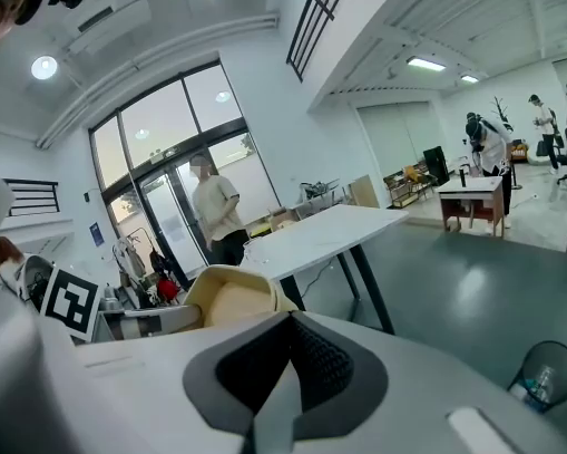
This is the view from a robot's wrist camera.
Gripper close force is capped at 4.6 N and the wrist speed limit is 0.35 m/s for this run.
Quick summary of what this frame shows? A wide-angle gripper view of a bright high-ceilinged room with a cream-colored bin near the jaws, white-topped tables, and a few people standing around in the background.
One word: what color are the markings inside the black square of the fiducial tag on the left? White
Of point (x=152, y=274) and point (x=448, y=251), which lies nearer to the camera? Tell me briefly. From the camera's viewpoint, the closer of point (x=152, y=274) and point (x=448, y=251) is point (x=448, y=251).
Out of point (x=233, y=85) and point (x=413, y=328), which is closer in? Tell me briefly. Of point (x=233, y=85) and point (x=413, y=328), the camera is closer to point (x=413, y=328).
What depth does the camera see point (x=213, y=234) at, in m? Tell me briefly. In camera coordinates, point (x=213, y=234) has a depth of 1.61 meters.
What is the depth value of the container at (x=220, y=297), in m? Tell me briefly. The camera is separated from the container at (x=220, y=297) by 0.24 meters.
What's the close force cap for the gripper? The gripper close force is capped at 4.6 N.
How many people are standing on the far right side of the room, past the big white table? Two people
